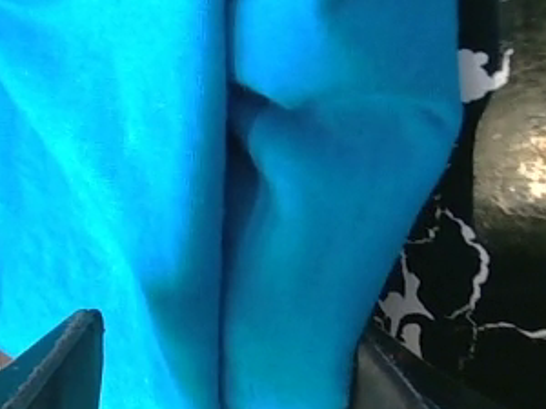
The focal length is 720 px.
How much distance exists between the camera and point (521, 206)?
4.87 inches

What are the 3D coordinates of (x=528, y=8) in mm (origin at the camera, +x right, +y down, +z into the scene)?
(41, -31, 119)

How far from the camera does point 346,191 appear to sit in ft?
0.41

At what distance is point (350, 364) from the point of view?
13.2 centimetres

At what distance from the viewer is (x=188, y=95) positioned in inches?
4.96

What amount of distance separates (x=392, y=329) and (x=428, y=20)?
0.202 ft

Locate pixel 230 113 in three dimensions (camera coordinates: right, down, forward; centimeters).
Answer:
(-0.8, -1.6, 12.8)

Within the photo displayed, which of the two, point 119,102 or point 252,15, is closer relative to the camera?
point 252,15

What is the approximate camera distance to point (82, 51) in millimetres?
154

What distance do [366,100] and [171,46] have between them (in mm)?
36

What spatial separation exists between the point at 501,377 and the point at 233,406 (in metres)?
0.05

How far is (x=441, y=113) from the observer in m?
0.12

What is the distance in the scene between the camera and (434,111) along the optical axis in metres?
0.12

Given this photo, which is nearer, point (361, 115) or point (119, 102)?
point (361, 115)

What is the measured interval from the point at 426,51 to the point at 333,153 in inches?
0.87

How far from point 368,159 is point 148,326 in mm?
60

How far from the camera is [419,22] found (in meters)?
0.12

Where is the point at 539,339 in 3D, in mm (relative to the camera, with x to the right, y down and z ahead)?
(46, 23, 125)

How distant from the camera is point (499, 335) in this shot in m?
0.13
